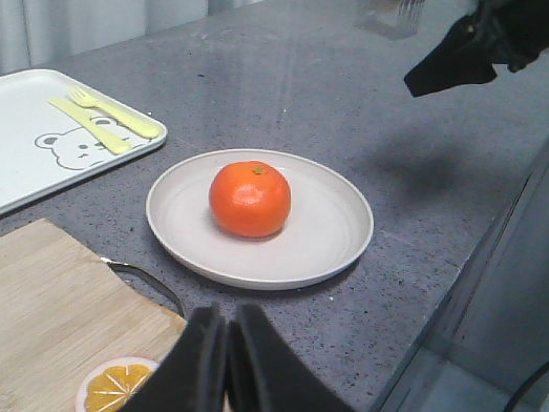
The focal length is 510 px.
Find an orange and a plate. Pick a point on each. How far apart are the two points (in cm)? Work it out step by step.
Orange: at (250, 192), depth ≈ 42.7 cm
Plate: at (324, 234), depth ≈ 46.7 cm
Offset in the image plane ≈ 7.8 cm
Depth offset = 46.7 - 42.7 = 4.0 cm
Distance = √(offset in the image plane² + depth offset²) = √(7.8² + 4.0²) = 8.8 cm
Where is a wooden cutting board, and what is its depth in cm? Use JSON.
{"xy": [0, 331], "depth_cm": 34.1}
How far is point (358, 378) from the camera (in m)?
0.34
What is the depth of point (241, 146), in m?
0.60
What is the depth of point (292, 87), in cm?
74.8
